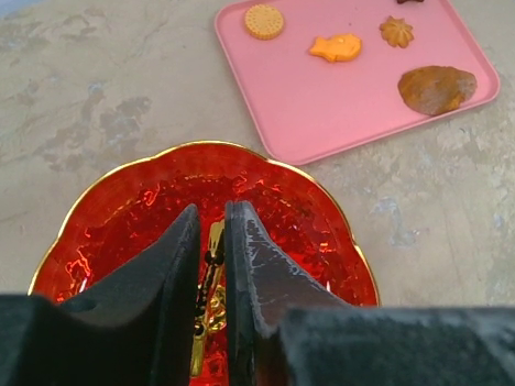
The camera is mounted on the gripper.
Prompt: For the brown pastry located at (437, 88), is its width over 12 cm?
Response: No.

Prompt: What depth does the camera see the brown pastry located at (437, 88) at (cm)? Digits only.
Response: 54.2

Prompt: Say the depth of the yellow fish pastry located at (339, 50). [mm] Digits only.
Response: 565

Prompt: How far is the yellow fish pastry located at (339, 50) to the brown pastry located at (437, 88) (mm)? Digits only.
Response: 121

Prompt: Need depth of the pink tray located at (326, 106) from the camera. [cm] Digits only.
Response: 54.1

